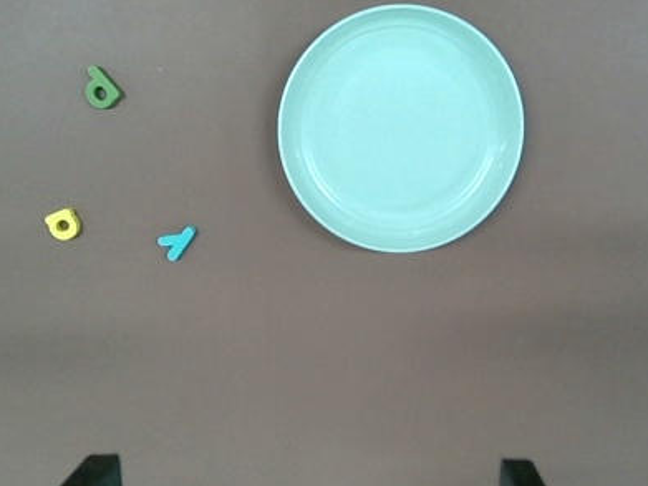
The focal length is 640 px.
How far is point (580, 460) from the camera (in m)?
0.613
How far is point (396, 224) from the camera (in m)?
0.549
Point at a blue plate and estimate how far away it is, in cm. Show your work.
Location: (400, 121)
Edges: (401, 5), (401, 251)
Span in pixels = 251 - 5 = 246 px
Real span ≈ 19.7 cm
Depth = focal length * real span / span in pixels = 640 * 19.7 / 246 = 51.3 cm
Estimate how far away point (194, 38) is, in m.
0.524
